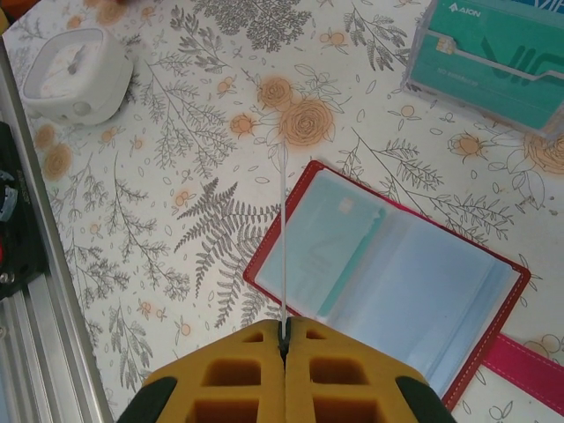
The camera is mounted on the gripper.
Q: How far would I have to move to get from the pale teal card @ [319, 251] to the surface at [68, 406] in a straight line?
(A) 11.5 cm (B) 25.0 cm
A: B
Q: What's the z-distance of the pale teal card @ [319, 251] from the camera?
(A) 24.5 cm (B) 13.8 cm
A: A
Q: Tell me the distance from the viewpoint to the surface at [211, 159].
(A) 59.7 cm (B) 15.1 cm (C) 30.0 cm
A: C
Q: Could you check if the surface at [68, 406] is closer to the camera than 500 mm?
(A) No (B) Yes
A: B
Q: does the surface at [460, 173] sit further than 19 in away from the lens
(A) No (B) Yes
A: A
